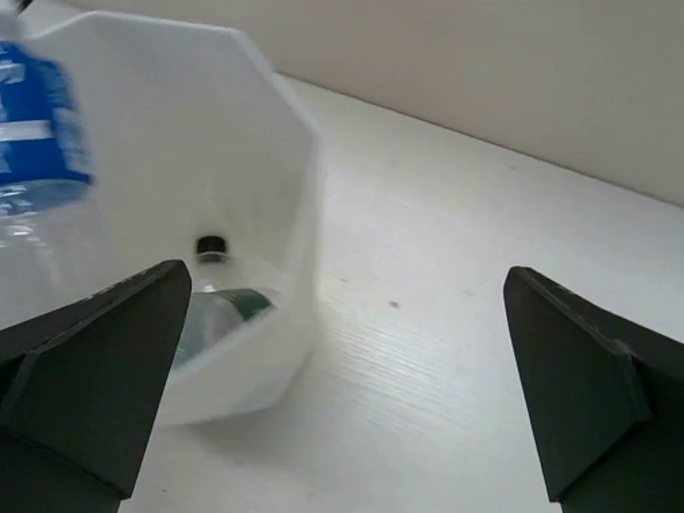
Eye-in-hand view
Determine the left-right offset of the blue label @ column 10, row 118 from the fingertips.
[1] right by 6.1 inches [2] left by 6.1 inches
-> 2
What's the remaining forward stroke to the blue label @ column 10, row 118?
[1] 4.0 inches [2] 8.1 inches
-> 1
